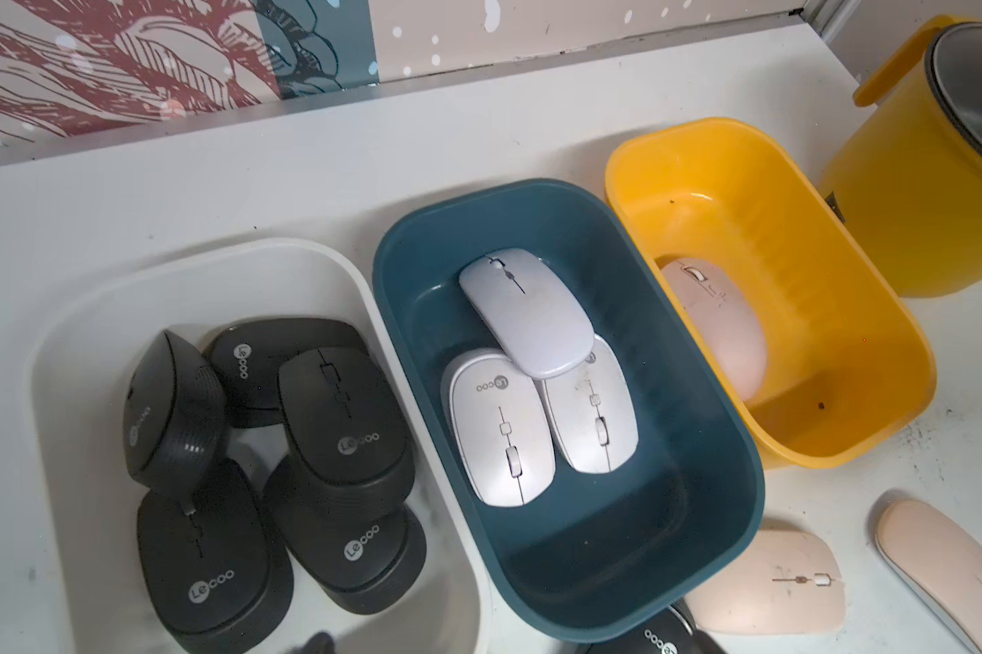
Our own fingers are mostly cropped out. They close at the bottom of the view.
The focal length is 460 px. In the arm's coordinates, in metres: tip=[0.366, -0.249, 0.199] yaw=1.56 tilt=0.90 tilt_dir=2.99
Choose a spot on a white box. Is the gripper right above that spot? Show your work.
White box: pixel (86, 489)
Where the gripper would land: (451, 627)
Offset right in the image ≈ -0.178 m
Offset up in the image ≈ 0.057 m
Image right, in the arm's axes = (cos(yaw), sin(yaw)) = (cos(1.56), sin(1.56)) = (0.011, 1.000)
Image up, in the arm's axes = (-sin(yaw), cos(yaw)) = (-1.000, 0.011)
Move = offset right × image right + offset up × image up = -0.178 × (0.011, 1.000) + 0.057 × (-1.000, 0.011) = (-0.059, -0.177) m
Target = tip + move = (0.366, -0.249) + (-0.059, -0.177) = (0.307, -0.426) m
Length of the move = √((-0.059)² + (-0.177)²) = 0.187 m
Lined up (within 0.02 m)? 0.187 ≥ 0.02, so no
